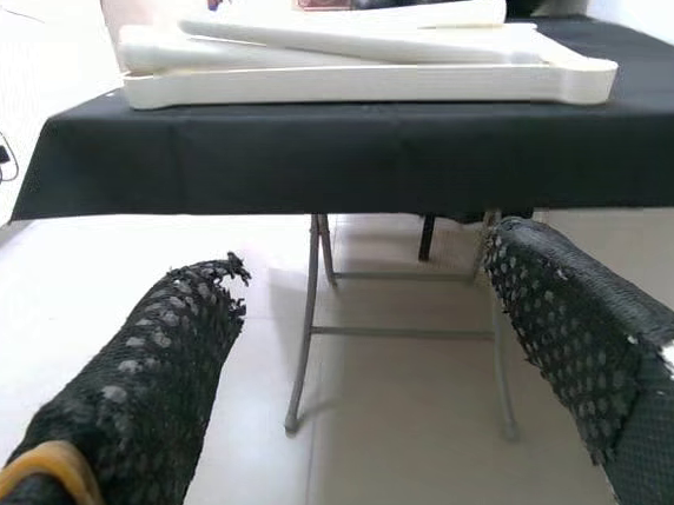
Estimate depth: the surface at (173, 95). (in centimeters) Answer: I'd say 49.7cm.
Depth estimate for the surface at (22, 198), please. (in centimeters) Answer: The depth is 49.5cm.
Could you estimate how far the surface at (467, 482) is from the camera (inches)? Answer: Roughly 33.7in.
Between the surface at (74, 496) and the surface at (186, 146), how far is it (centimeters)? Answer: Around 43.6cm.
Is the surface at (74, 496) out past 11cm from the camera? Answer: no
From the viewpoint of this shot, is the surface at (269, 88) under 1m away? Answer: yes
